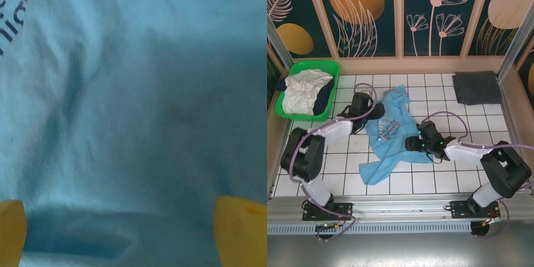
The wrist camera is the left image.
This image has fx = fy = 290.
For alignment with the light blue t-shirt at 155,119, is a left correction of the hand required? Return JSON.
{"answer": false}
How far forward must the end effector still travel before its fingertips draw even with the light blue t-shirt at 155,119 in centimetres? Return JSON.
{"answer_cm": 4.7}
